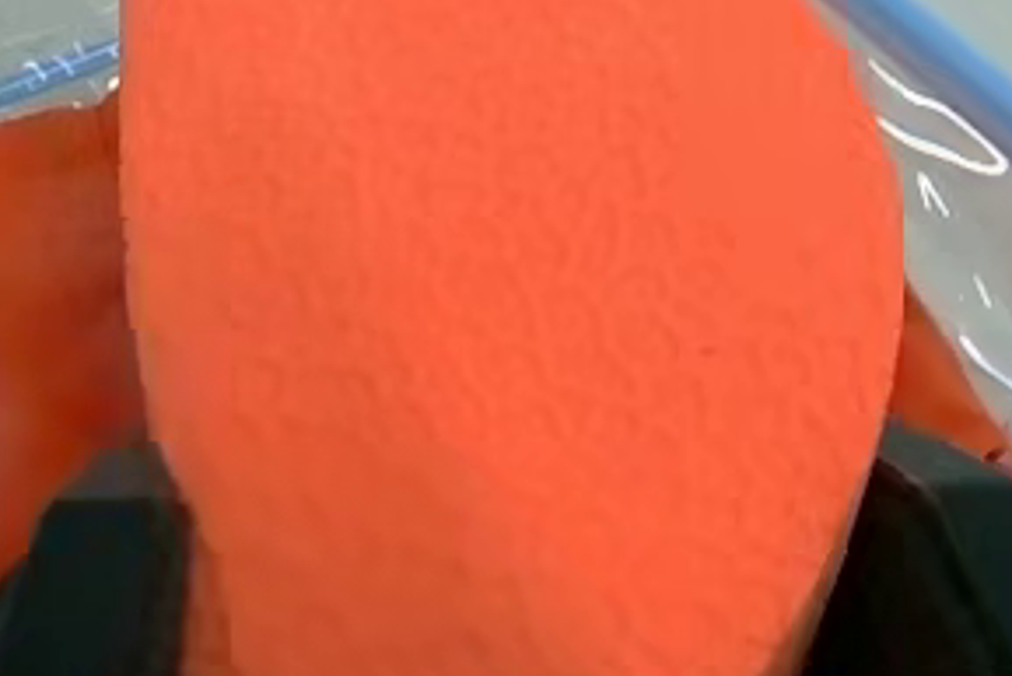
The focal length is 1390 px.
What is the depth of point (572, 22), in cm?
9.5
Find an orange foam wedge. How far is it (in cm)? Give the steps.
Location: (513, 201)
Endpoints: (170, 464), (877, 431)
Apparent size = sqrt((877 - 170)^2 + (464 - 431)^2) = 708 px
Real size ≈ 4.0 cm
Depth = focal length * real size / apparent size = 1390 * 4.0 / 708 = 7.9 cm
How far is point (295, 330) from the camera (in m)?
0.081
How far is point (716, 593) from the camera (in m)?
0.074
